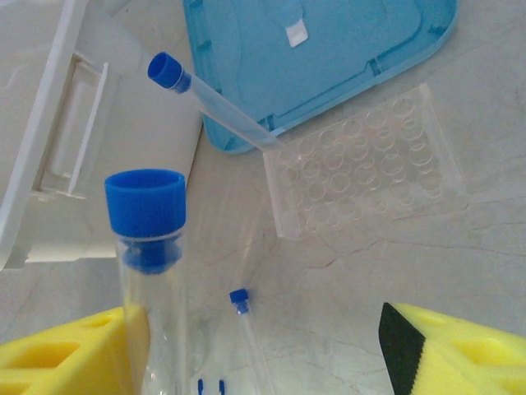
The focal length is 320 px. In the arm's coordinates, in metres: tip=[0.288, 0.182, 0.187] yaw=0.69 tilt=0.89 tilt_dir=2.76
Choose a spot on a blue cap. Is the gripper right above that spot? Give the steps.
Blue cap: at (167, 72)
Going straight down, the gripper lands at: (385, 304)
Error right in the picture ≈ -0.059 m
Error up in the picture ≈ 0.114 m
Picture right, in the arm's axes = (cos(yaw), sin(yaw)) = (cos(0.69), sin(0.69)) = (0.771, 0.637)
Picture up, in the arm's axes = (-sin(yaw), cos(yaw)) = (-0.637, 0.771)
Move = error right * picture right + error up * picture up = -0.059 * (0.771, 0.637) + 0.114 * (-0.637, 0.771) = (-0.118, 0.050) m
New position = tip + move = (0.288, 0.182) + (-0.118, 0.050) = (0.170, 0.232) m
Length of the move = sqrt((-0.118)^2 + 0.050^2) = 0.128 m
Lined up (within 0.02 m)? 0.128 >= 0.02, so no
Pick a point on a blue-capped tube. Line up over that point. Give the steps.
Blue-capped tube: at (146, 202)
Going straight down, the gripper lands at: (385, 304)
Error right in the picture ≈ 0.004 m
Error up in the picture ≈ 0.022 m
Picture right, in the arm's axes = (cos(yaw), sin(yaw)) = (cos(0.69), sin(0.69)) = (0.771, 0.637)
Picture up, in the arm's axes = (-sin(yaw), cos(yaw)) = (-0.637, 0.771)
Move = error right * picture right + error up * picture up = 0.004 * (0.771, 0.637) + 0.022 * (-0.637, 0.771) = (-0.011, 0.020) m
New position = tip + move = (0.288, 0.182) + (-0.011, 0.020) = (0.277, 0.202) m
Length of the move = sqrt((-0.011)^2 + 0.020^2) = 0.023 m
Lined up before the move (within 0.02 m)? 0.023 >= 0.02, so no
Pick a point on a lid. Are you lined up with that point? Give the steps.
Lid: at (351, 45)
Going straight down, the gripper lands at: (385, 304)
Error right in the picture ≈ 0.000 m
Error up in the picture ≈ 0.219 m
Picture right, in the arm's axes = (cos(yaw), sin(yaw)) = (cos(0.69), sin(0.69)) = (0.771, 0.637)
Picture up, in the arm's axes = (-sin(yaw), cos(yaw)) = (-0.637, 0.771)
Move = error right * picture right + error up * picture up = 0.000 * (0.771, 0.637) + 0.219 * (-0.637, 0.771) = (-0.140, 0.169) m
New position = tip + move = (0.288, 0.182) + (-0.140, 0.169) = (0.148, 0.351) m
Length of the move = sqrt((-0.140)^2 + 0.169^2) = 0.219 m
Lined up (within 0.02 m)? 0.219 >= 0.02, so no
